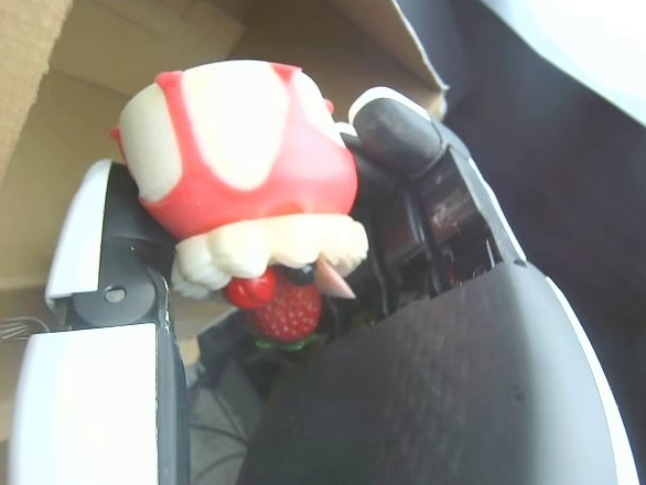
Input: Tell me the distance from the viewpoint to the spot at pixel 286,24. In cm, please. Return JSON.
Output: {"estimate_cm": 27.6}
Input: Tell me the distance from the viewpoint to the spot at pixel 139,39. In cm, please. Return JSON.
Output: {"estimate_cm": 25.6}
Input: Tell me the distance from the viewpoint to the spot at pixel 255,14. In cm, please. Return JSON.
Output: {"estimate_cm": 29.2}
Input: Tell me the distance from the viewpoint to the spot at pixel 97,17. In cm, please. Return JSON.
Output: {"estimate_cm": 23.2}
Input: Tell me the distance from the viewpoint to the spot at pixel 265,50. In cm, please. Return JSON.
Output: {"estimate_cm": 28.7}
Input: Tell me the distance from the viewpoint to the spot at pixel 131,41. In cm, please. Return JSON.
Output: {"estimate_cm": 25.3}
